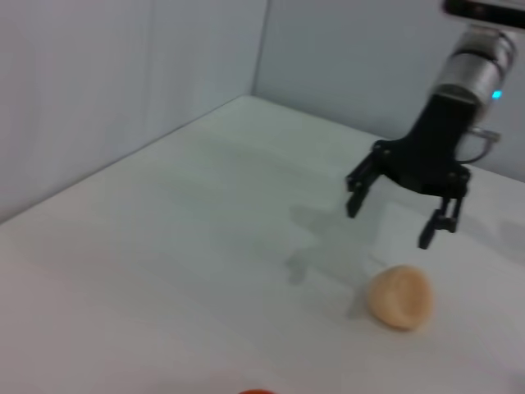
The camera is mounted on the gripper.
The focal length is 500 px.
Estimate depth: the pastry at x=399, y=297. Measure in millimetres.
Maybe 445 millimetres.
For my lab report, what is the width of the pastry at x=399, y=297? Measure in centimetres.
It's about 5.7 centimetres across.
